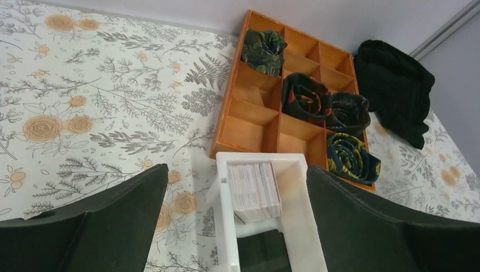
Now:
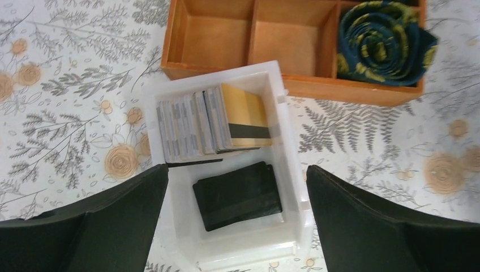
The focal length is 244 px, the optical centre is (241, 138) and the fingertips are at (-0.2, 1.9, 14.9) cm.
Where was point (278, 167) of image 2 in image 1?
[288, 235]
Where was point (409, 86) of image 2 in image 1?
[368, 185]
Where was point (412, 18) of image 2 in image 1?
[363, 147]
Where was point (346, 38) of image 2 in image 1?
[333, 150]
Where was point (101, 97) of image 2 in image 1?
[145, 156]
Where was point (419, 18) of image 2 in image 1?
[366, 148]
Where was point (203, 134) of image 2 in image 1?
[260, 193]
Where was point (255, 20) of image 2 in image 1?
[278, 128]
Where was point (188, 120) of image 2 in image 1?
[250, 181]
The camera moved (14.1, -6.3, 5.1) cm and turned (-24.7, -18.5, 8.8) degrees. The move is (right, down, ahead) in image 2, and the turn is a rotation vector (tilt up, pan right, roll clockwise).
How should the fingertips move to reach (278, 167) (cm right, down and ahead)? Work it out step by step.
Same point in image 1: (288, 235)
Lens distortion: small
Corrected for the turn = (288, 235) rotated by (24.7, 18.5, -8.8) degrees = (380, 115)
Disparity in x = 380 - 278 = 102 px
Pixels from centre = 380 - 241 = 139 px
Depth = (focal length * move right - pixels from centre * move ahead) / disparity = (244 * 14.1 - 139 * 5.1) / 102 = (3440.4 - 708.9) / 102 = 2731.5 / 102 = 26.8 cm
Right of the camera = (x - centre x) * depth / focal length = (278 - 241) * 26.8 / 244 = 4.1 cm
Down from the camera = (y - centre y) * depth / focal length = (167 - 138) * 26.8 / 244 = 3.2 cm
Offset = (right, down, depth) - fingertips = (4.1, 3.2, 26.8) - (-0.2, 1.9, 14.9) = (4.3, 1.3, 11.9) cm
Between the fingers? no
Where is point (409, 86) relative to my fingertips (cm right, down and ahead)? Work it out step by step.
Same point in image 1: (368, 185)
Lens distortion: small
Corrected for the turn = (368, 185) rotated by (24.7, 18.5, -8.8) degrees = (500, 41)
Disparity in x = 500 - 409 = 91 px
Pixels from centre = 500 - 241 = 259 px
Depth = (focal length * move right - pixels from centre * move ahead) / disparity = (244 * 14.1 - 259 * 5.1) / 91 = (3440.4 - 1320.9) / 91 = 2119.5 / 91 = 23.3 cm
Right of the camera ~ 16.3 cm
Down from the camera ~ -5.0 cm
Offset = (right, down, depth) - fingertips = (16.3, -5.0, 23.3) - (-0.2, 1.9, 14.9) = (16.5, -6.9, 8.4) cm
Between the fingers? no
